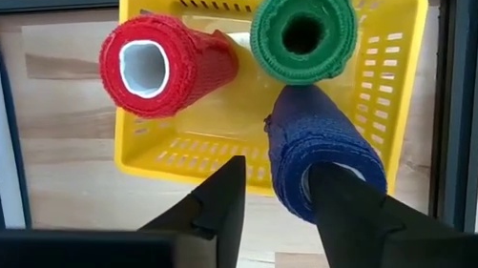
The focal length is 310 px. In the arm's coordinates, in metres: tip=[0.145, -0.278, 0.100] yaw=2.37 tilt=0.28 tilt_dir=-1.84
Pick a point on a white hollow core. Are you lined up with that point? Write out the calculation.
White hollow core: at (145, 62)
Going straight down, the gripper lands at: (278, 167)
Gap right in the image ≈ -0.053 m
Gap up in the image ≈ 0.038 m
Image right, in the arm's axes = (cos(yaw), sin(yaw)) = (cos(2.37), sin(2.37)) = (-0.717, 0.697)
Image up, in the arm's axes = (-sin(yaw), cos(yaw)) = (-0.697, -0.717)
Move = gap right × image right + gap up × image up = -0.053 × (-0.717, 0.697) + 0.038 × (-0.697, -0.717) = (0.012, -0.064) m
Target = tip + move = (0.145, -0.278) + (0.012, -0.064) = (0.157, -0.342) m
Distance to move = √(0.012² + (-0.064)²) = 0.065 m
Lined up (within 0.02 m)? 0.065 ≥ 0.02, so no
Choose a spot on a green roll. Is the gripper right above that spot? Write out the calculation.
Green roll: at (310, 56)
Going straight down, the gripper lands at: (278, 167)
Gap right in the image ≈ 0.012 m
Gap up in the image ≈ 0.039 m
Image right, in the arm's axes = (cos(yaw), sin(yaw)) = (cos(2.37), sin(2.37)) = (-0.717, 0.697)
Image up, in the arm's axes = (-sin(yaw), cos(yaw)) = (-0.697, -0.717)
Move = gap right × image right + gap up × image up = 0.012 × (-0.717, 0.697) + 0.039 × (-0.697, -0.717) = (-0.036, -0.020) m
Target = tip + move = (0.145, -0.278) + (-0.036, -0.020) = (0.109, -0.298) m
Distance to move = √((-0.036)² + (-0.020)²) = 0.041 m
Lined up (within 0.02 m)? 0.041 ≥ 0.02, so no
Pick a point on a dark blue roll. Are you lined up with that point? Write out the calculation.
Dark blue roll: at (312, 133)
Going straight down, the gripper lands at: (278, 167)
Gap right in the image ≈ 0.011 m
Gap up in the image ≈ 0.013 m
Image right, in the arm's axes = (cos(yaw), sin(yaw)) = (cos(2.37), sin(2.37)) = (-0.717, 0.697)
Image up, in the arm's axes = (-sin(yaw), cos(yaw)) = (-0.697, -0.717)
Move = gap right × image right + gap up × image up = 0.011 × (-0.717, 0.697) + 0.013 × (-0.697, -0.717) = (-0.017, -0.002) m
Target = tip + move = (0.145, -0.278) + (-0.017, -0.002) = (0.128, -0.280) m
Distance to move = √((-0.017)² + (-0.002)²) = 0.017 m
Lined up (within 0.02 m)? 0.017 < 0.02, so yes
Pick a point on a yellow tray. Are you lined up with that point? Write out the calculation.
Yellow tray: at (176, 148)
Going straight down, the gripper lands at: (278, 167)
Gap right in the image ≈ -0.070 m
Gap up in the image ≈ -0.015 m, ignoring height (the point only appears above the landing spot because of the viewpoint)
Image right, in the arm's axes = (cos(yaw), sin(yaw)) = (cos(2.37), sin(2.37)) = (-0.717, 0.697)
Image up, in the arm's axes = (-sin(yaw), cos(yaw)) = (-0.697, -0.717)
Move = gap right × image right + gap up × image up = -0.070 × (-0.717, 0.697) + (-0.015) × (-0.697, -0.717) = (0.061, -0.038) m
Target = tip + move = (0.145, -0.278) + (0.061, -0.038) = (0.206, -0.316) m
Distance to move = √(0.061² + (-0.038)²) = 0.072 m
Lined up (within 0.02 m)? 0.072 ≥ 0.02, so no
